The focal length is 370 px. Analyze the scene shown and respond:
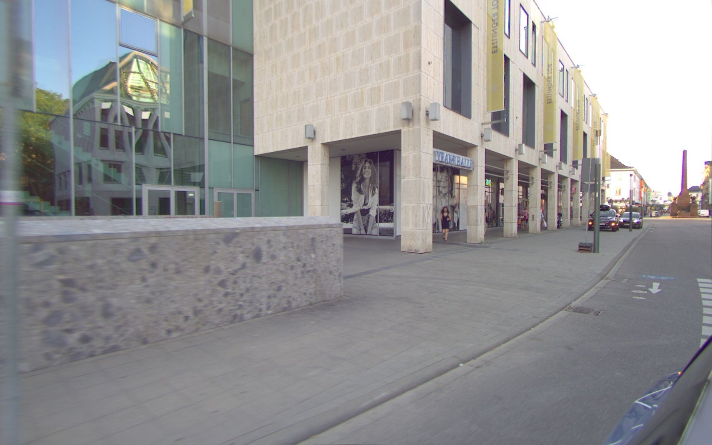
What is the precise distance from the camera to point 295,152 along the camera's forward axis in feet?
61.9

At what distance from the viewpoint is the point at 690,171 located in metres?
63.9

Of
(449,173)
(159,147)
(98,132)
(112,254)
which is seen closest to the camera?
(112,254)

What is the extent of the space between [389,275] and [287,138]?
10675mm

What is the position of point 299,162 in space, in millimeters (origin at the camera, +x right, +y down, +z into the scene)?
(-2969, -3100, 21289)

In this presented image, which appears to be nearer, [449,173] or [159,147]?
[449,173]

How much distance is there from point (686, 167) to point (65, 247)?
8660cm

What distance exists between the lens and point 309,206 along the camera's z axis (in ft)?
53.2

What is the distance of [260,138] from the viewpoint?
1856 centimetres

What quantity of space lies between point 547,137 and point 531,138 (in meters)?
1.47

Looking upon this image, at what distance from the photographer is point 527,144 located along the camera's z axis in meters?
21.7

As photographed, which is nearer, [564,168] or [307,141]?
[307,141]

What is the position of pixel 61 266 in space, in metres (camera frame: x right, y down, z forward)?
(-2.80, 0.45, 3.56)

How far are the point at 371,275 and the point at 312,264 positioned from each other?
8.53ft

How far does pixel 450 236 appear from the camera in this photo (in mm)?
18721

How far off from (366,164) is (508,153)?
772cm

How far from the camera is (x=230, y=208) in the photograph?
1802 centimetres

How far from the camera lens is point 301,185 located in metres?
21.4

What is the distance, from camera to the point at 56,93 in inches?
102

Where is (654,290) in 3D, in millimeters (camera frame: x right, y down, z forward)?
(6002, 1384, 7279)

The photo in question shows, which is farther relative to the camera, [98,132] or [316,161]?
[98,132]

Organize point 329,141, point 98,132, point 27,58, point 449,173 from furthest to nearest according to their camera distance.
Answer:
point 98,132 > point 449,173 > point 329,141 > point 27,58

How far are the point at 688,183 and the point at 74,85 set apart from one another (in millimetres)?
86366
